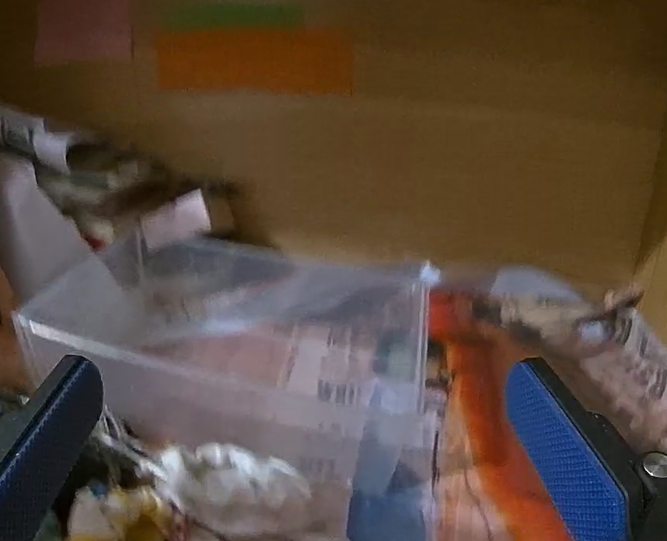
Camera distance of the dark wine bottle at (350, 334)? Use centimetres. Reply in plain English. This photo doesn't show any dark wine bottle.
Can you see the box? Yes.
